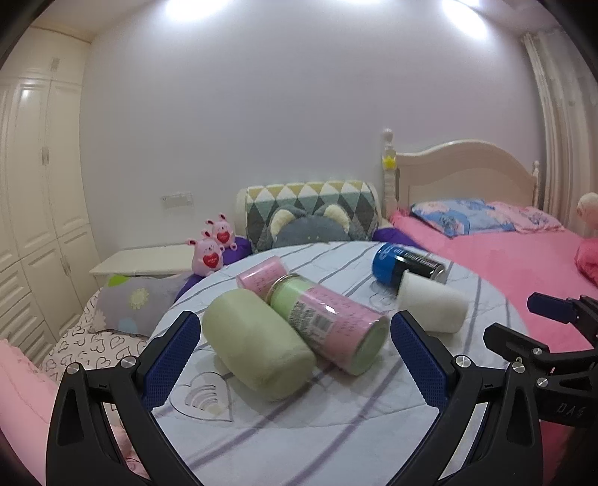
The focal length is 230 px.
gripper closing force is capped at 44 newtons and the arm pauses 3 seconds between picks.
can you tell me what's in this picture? a bedroom with a pink bed and white cabinets, where black grippers reach toward a round table holding several cups and cans lying on their sides.
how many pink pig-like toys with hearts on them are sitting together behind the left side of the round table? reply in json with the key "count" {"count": 2}
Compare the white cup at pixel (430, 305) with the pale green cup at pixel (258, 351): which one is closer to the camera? the pale green cup
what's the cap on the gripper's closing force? 44 newtons
